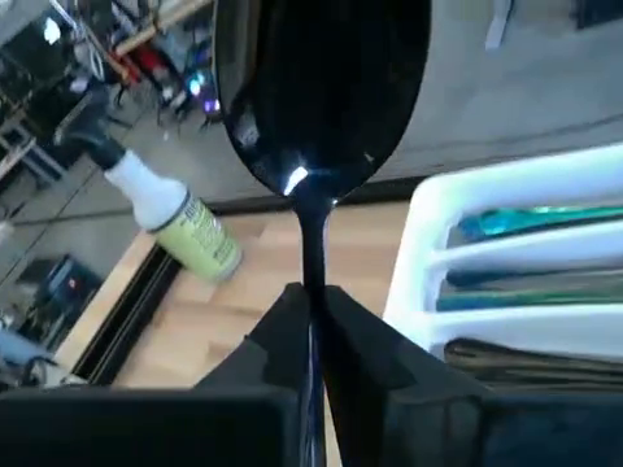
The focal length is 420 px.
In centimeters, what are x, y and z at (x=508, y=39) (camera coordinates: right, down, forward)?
(104.1, -103.3, 231.7)

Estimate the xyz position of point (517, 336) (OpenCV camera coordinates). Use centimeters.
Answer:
(13.8, 6.9, 29.4)

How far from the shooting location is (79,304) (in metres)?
2.32

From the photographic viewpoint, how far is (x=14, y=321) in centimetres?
278.7

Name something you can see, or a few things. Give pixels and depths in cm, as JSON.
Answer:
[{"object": "dark spoon", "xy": [319, 90], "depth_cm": 9.6}]

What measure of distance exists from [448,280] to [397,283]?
0.05 metres

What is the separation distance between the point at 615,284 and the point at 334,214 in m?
0.28

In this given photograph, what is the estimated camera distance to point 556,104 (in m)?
1.85

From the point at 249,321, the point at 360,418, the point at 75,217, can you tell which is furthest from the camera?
the point at 75,217

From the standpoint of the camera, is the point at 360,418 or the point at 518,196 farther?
the point at 518,196

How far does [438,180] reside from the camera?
37.7 centimetres

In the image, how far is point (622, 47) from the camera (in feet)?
6.13

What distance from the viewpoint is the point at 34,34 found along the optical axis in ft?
14.09

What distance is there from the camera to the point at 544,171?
33.4cm

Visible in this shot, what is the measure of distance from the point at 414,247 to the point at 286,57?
287 mm

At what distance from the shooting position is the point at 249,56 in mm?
89

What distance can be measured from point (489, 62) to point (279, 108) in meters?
2.52
